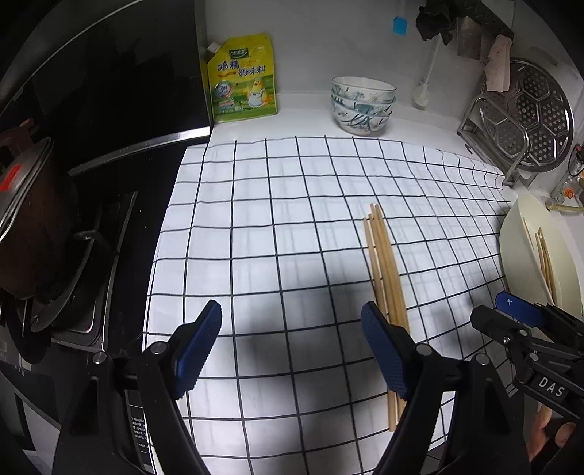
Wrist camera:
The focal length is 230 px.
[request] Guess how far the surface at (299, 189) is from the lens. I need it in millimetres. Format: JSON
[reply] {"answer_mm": 279}
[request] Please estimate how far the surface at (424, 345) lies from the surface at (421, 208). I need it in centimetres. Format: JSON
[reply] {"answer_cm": 26.6}
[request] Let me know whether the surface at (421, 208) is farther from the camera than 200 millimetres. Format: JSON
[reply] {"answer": true}
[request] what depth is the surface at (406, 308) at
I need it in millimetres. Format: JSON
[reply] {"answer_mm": 203}
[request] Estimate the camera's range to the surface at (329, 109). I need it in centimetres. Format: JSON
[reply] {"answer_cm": 41.6}
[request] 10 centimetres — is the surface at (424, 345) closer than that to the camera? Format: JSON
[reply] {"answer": true}
